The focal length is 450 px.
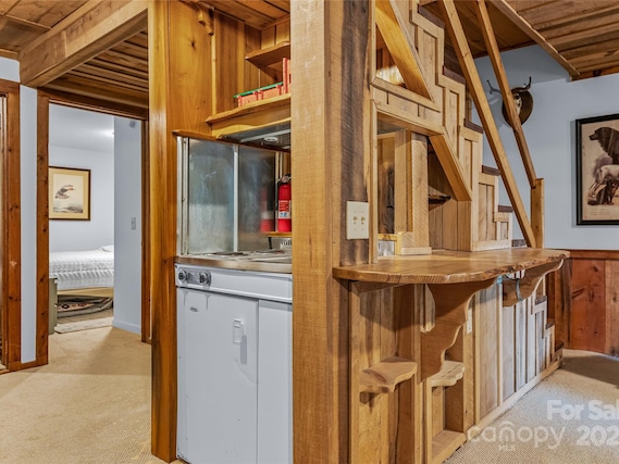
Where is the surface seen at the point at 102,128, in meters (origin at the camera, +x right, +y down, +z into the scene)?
(-2.96, -1.48, 6.51)

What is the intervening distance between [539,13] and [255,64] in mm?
1611

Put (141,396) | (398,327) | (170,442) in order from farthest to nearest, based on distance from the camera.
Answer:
(141,396), (170,442), (398,327)

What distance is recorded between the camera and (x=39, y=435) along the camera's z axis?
7.49 ft

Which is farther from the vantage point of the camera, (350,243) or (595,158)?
(595,158)

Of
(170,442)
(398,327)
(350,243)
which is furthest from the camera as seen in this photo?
(170,442)

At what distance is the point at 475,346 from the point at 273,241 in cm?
118

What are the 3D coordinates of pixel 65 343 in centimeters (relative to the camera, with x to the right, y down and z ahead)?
(-214, 98, 400)

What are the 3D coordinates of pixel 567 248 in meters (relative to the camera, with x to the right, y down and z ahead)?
(2.09, 0.13, 3.67)

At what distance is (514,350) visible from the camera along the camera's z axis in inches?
103

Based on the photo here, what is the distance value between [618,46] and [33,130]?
4194 millimetres

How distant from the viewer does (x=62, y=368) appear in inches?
131

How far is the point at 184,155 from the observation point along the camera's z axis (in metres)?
2.10

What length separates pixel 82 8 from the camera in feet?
8.57

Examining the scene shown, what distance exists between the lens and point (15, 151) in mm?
3309

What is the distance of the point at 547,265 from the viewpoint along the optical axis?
2.35 meters

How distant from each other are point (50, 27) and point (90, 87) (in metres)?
0.76

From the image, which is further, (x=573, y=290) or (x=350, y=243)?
(x=573, y=290)

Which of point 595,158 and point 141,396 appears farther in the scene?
point 595,158

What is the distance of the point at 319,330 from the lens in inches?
51.8

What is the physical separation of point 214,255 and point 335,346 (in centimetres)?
97

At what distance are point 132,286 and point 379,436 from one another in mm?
3323

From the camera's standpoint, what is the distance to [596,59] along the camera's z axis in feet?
10.7
